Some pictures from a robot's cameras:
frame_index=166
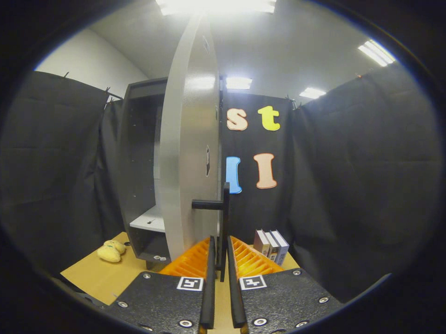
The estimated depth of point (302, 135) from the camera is 0.949 m.
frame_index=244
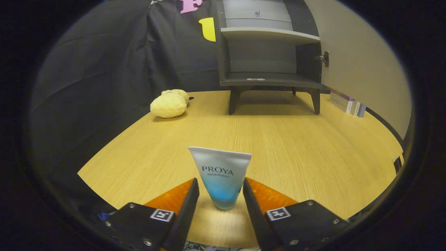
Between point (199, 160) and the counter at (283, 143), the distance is 0.246 m.
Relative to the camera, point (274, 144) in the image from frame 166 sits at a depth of 0.996 m.
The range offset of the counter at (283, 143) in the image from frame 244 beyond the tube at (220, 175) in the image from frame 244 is 0.178 m.
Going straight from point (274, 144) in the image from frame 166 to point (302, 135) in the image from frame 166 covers 0.228 m.
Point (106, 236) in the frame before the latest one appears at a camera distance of 0.804 m.
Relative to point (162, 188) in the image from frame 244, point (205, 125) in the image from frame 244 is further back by 0.194 m.
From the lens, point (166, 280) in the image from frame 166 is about 0.056 m away.
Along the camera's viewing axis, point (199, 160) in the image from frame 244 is 0.113 m out.
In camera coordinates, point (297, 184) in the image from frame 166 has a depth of 0.946 m.
